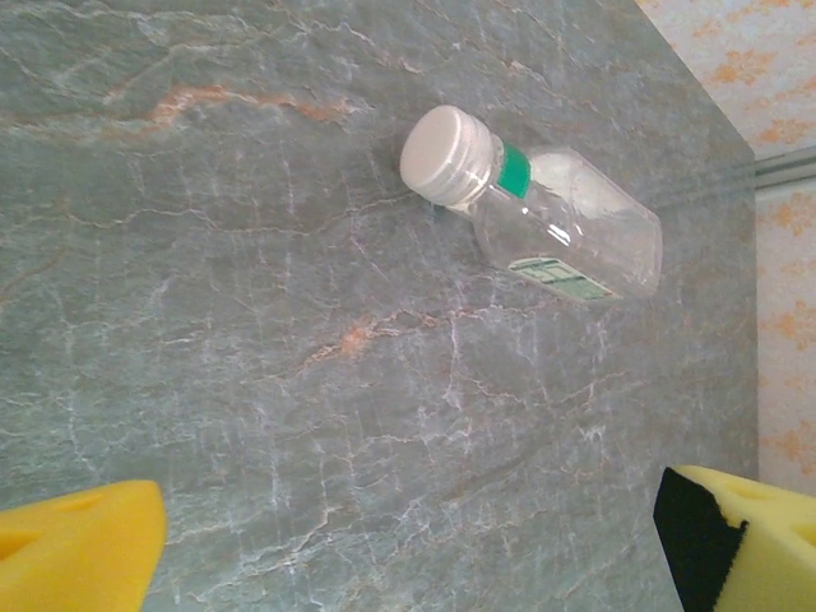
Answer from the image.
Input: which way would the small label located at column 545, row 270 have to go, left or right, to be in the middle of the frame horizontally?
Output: Left
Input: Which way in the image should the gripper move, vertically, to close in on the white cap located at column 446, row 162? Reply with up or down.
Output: Up
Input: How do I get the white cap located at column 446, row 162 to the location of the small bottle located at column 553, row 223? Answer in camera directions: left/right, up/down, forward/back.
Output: Right 5.3 cm, down 2.0 cm, forward 2.8 cm
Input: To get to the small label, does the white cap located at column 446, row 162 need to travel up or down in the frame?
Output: Down
